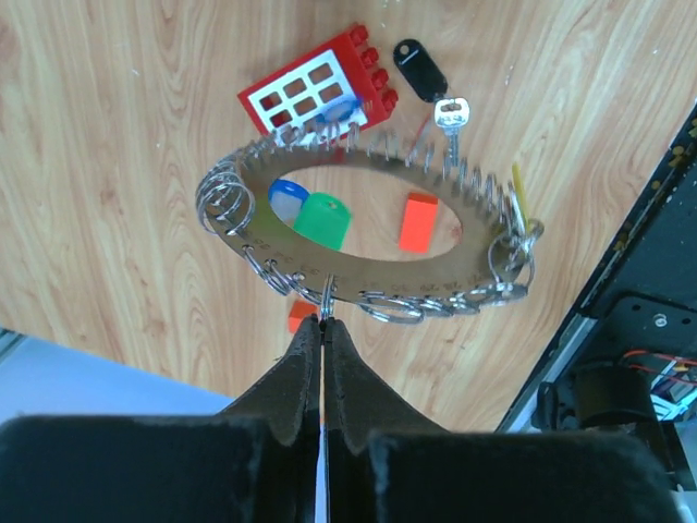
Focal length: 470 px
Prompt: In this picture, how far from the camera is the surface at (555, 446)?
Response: 3.3 centimeters

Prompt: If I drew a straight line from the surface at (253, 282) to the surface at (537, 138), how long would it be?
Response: 30.6 centimeters

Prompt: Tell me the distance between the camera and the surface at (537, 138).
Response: 34.7 centimeters

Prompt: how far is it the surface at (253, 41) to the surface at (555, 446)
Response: 37.4 centimeters

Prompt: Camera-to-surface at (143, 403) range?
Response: 67.6 centimeters

